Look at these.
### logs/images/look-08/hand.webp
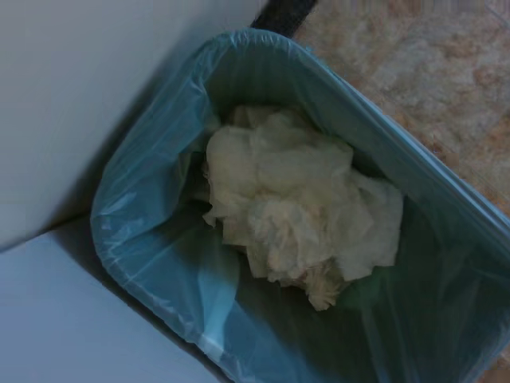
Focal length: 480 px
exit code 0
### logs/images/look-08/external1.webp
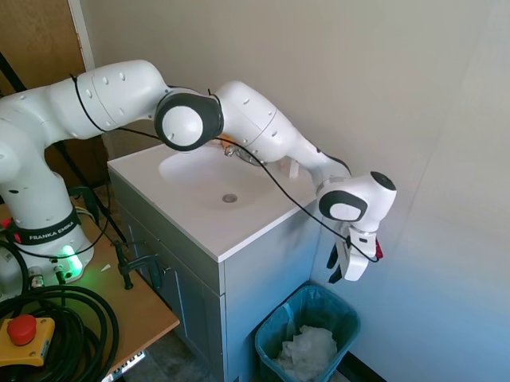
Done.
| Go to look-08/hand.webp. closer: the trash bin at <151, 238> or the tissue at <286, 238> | trash bin |
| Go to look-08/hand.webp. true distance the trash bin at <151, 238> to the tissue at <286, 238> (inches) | 7 |
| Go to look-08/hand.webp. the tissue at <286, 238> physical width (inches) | 11 |
